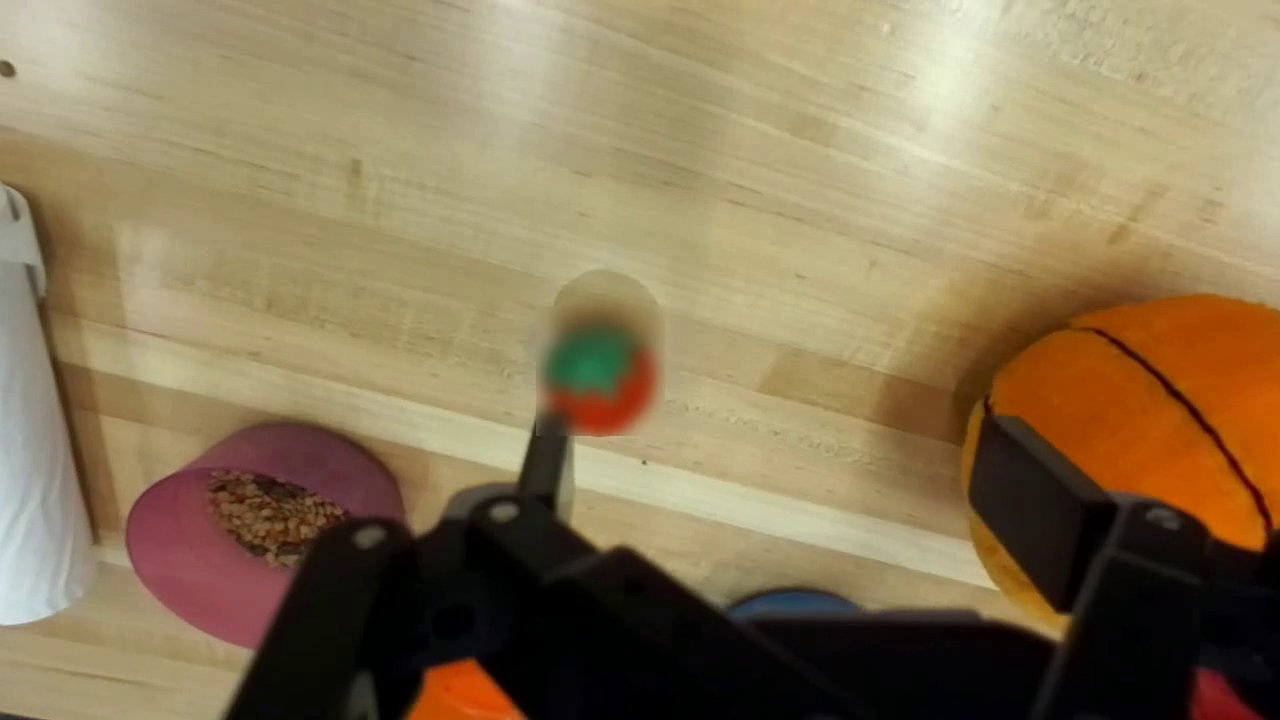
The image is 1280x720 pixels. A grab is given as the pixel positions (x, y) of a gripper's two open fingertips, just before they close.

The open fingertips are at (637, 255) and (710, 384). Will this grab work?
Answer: No

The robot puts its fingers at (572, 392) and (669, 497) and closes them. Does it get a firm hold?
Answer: No

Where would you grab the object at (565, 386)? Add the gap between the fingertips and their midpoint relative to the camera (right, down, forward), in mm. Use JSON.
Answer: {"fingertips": [[575, 403], [629, 306]], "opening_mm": 52, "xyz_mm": [-16, -2, 296]}

